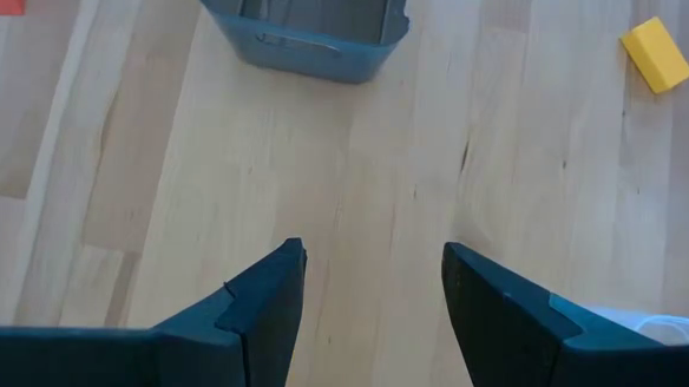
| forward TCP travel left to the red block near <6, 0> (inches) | 9 |
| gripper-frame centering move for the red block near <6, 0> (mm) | left 272 / up 96 |
